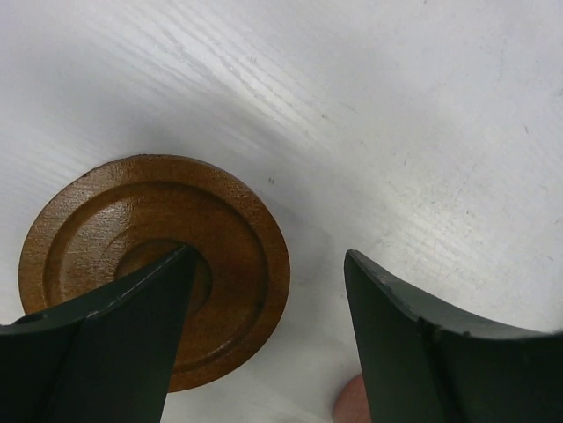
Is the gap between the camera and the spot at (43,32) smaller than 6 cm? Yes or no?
no
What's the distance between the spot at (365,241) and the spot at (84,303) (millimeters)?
Just about 127 mm.
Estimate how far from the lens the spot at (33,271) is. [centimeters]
Maybe 13.0 cm.
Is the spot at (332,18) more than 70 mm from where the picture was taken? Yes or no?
yes
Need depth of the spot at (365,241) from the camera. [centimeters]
It's about 17.3 cm away.
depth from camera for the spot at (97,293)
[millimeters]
92 mm.
